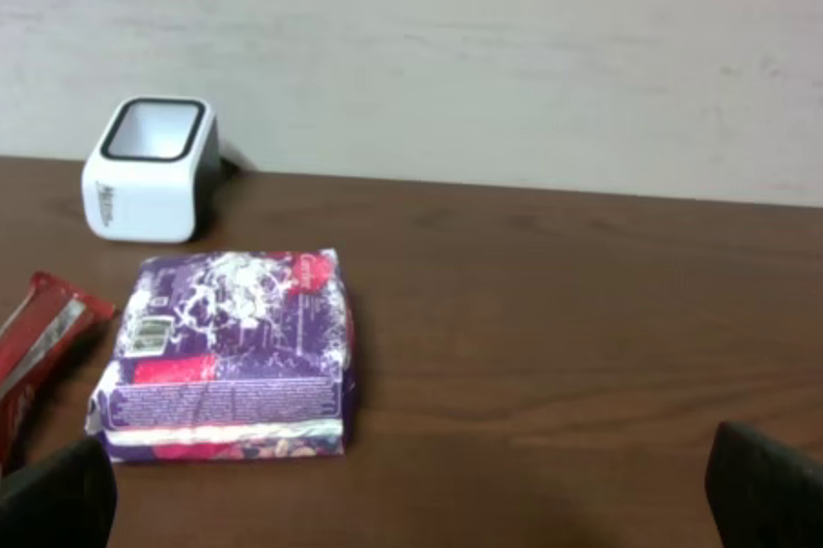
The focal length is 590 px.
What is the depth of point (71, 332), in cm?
34.4
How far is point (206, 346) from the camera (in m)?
0.28
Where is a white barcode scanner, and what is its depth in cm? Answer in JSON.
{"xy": [152, 166], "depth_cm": 45.5}
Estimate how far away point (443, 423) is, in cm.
32.4
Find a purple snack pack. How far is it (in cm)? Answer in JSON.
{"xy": [224, 388], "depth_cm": 27.0}
